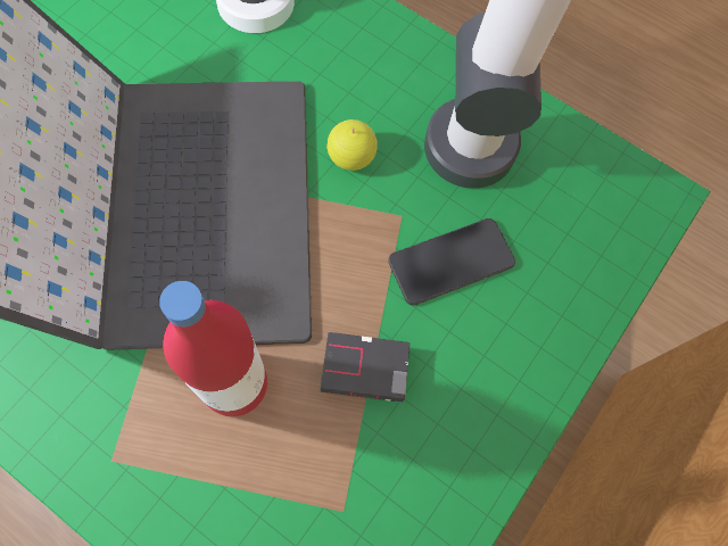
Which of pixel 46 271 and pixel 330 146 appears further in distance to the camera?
pixel 330 146

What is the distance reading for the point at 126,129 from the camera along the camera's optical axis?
2.830ft

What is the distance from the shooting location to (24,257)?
673 millimetres

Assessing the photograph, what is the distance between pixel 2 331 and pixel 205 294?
0.23m

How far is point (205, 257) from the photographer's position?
0.81m

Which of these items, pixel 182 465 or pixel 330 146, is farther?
pixel 330 146

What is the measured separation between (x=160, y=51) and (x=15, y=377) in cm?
46.4

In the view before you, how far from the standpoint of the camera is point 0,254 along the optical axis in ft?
2.12

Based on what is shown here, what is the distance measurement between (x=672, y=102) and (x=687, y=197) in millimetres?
1005

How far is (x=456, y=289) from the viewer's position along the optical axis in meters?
0.82

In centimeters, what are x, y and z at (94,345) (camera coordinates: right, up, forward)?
(-30.0, -8.0, 75.2)

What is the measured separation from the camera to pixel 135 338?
0.77 metres

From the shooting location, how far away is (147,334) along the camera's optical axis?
77.1 cm

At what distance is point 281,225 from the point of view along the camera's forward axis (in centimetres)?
82.7

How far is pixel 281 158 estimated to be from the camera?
2.818ft

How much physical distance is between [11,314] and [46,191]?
0.14 meters

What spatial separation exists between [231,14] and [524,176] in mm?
447

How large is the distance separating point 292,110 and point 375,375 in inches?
14.40

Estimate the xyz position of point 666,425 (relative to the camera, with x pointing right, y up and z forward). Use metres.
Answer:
(0.463, -0.235, 1.052)

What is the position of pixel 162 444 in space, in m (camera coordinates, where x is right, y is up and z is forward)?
(-0.221, -0.188, 0.741)
